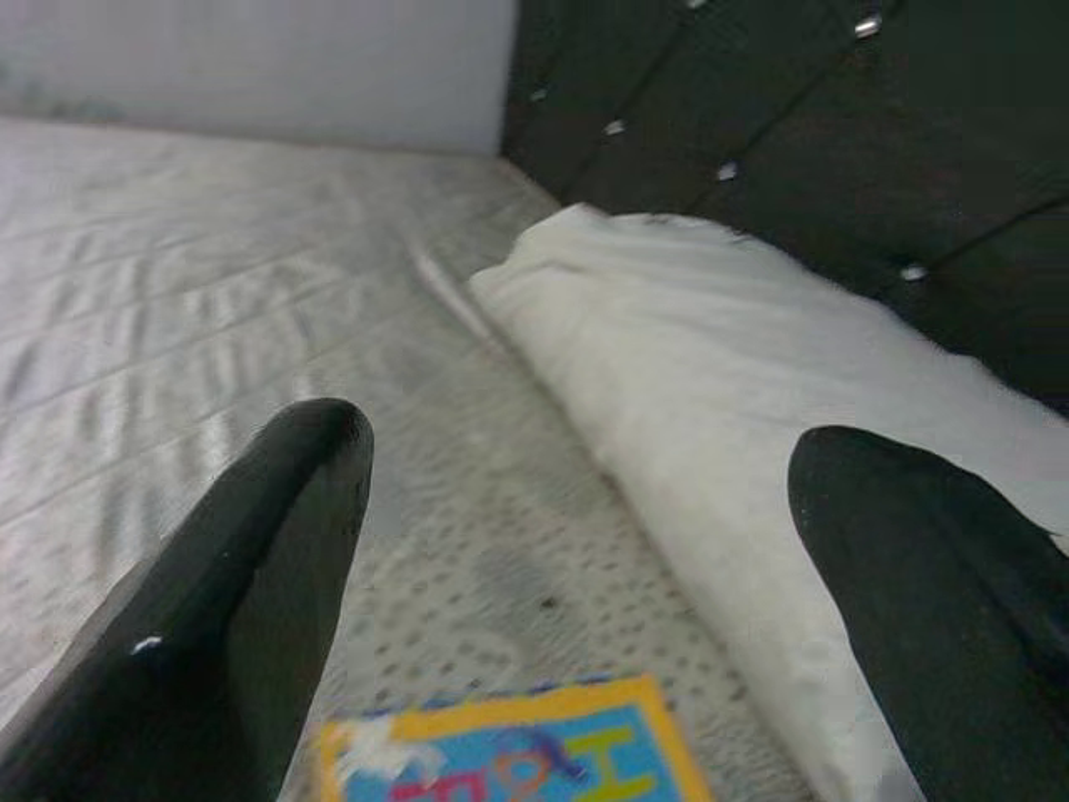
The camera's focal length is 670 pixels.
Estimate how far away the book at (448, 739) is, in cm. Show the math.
Physical span ≈ 19.3 cm
Endpoints: (316, 739), (683, 739)
Apparent span = 683 - 316 = 367 px
Depth = focal length · physical span / apparent span = 670 · 19.3 / 367 = 35.2 cm
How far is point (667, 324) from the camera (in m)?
0.51
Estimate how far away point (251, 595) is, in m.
0.06
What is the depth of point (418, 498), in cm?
49.4
